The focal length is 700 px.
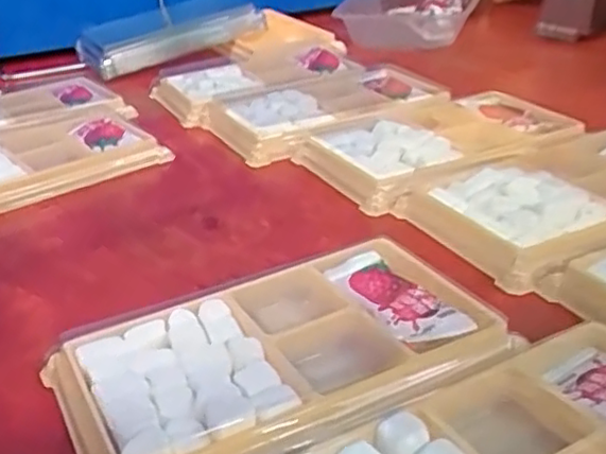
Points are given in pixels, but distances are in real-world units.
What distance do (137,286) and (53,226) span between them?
7.2 cm

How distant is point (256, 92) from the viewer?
45.2cm

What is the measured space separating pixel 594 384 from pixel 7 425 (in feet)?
0.571

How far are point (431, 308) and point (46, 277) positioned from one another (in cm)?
15.8

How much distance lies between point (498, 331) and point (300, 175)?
167mm

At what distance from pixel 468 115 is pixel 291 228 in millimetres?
138

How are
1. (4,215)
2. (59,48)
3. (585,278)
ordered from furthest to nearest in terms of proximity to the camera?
(59,48)
(4,215)
(585,278)

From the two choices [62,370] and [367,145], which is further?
[367,145]

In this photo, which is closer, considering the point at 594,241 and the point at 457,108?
the point at 594,241

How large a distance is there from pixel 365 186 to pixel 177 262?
0.314ft

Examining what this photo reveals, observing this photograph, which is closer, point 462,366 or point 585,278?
point 462,366

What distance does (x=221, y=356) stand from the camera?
217mm

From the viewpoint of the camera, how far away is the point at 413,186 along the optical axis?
12.89 inches

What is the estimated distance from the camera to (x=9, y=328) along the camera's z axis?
0.825 ft

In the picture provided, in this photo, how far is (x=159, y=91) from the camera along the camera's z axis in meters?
0.483

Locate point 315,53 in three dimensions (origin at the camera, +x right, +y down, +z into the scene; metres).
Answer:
(0.009, -0.127, 0.515)

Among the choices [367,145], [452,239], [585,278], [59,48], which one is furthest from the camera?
[59,48]

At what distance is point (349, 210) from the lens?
0.330 m

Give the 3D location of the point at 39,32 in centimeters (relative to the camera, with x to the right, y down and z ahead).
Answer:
(-21.9, -16.2, 57.5)

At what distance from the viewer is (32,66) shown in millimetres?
576

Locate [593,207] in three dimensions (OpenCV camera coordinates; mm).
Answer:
(117, -8, 289)

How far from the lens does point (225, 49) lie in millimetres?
580

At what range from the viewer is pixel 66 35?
58.4 cm
